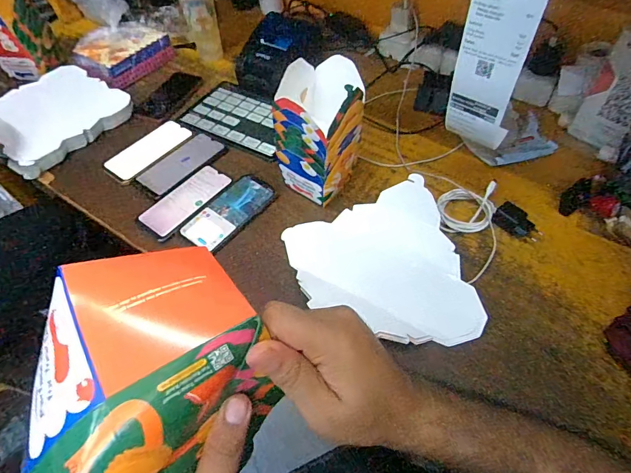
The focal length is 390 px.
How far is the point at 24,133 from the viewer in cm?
77.4

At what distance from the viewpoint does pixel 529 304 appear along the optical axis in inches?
21.00

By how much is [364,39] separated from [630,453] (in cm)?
90.8

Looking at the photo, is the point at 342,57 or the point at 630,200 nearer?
the point at 342,57

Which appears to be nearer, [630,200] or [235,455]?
[235,455]

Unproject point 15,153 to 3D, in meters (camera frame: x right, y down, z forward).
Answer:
(-0.541, -0.150, 0.742)

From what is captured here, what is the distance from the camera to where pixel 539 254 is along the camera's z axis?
0.588 m

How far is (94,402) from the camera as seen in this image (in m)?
0.208

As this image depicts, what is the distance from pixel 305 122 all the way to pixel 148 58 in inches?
23.19

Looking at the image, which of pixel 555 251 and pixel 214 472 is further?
pixel 555 251

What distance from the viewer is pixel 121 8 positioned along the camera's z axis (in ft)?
2.925

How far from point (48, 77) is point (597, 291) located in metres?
1.123

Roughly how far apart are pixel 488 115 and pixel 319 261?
31.8cm

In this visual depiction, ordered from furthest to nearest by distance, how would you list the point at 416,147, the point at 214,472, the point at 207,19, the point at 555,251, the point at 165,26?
the point at 165,26
the point at 207,19
the point at 416,147
the point at 555,251
the point at 214,472

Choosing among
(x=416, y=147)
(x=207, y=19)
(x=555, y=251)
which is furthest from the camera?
(x=207, y=19)

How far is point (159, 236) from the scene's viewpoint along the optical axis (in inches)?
25.35

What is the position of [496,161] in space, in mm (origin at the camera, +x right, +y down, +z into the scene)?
(329, -136, 686)

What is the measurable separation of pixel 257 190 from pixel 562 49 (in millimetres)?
635

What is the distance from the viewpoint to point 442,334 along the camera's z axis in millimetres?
519

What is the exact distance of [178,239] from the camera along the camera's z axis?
64.6 centimetres

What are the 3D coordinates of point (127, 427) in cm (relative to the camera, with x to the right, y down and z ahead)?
(-9.5, 9.7, 20.4)

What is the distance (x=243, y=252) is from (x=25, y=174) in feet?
1.485

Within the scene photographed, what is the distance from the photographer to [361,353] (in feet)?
0.852
